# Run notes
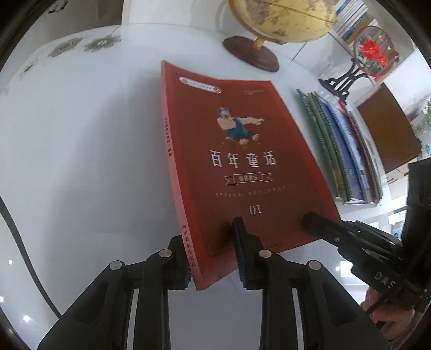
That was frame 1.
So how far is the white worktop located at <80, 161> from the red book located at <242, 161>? 5.7 in.
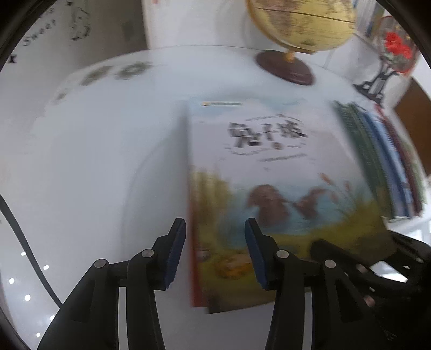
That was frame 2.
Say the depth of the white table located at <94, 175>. 5.5 in.
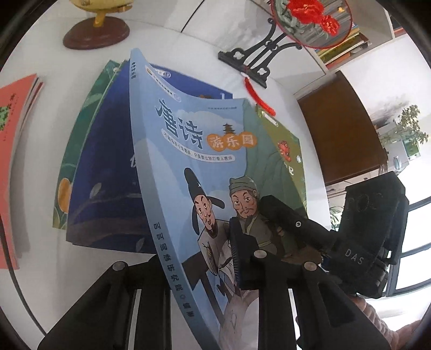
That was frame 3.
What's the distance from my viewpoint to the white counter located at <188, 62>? 10.2 in.
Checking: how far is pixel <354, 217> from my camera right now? 5.6 in.
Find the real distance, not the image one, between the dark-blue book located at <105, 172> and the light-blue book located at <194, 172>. 2.9 in.
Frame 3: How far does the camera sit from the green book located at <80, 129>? 4.7 in.
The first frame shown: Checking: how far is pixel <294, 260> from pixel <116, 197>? 6.6 in.
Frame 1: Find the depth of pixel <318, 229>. 4.3 in.
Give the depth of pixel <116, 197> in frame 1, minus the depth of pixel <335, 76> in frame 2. -9.0 in.
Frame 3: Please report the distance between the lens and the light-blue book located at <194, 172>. 4.6 in.
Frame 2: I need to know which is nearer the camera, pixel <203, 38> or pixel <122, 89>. Pixel <122, 89>.
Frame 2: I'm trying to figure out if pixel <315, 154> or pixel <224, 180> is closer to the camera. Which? Pixel <224, 180>.
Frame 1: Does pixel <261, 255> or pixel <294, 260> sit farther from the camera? Pixel <294, 260>.
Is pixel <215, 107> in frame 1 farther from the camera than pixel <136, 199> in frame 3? Yes.
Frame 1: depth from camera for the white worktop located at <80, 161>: 4.2 in.
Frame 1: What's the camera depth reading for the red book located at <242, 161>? 5.7 in.
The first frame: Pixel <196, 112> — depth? 5.8 in.
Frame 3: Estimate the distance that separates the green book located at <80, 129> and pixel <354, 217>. 12.5 in.
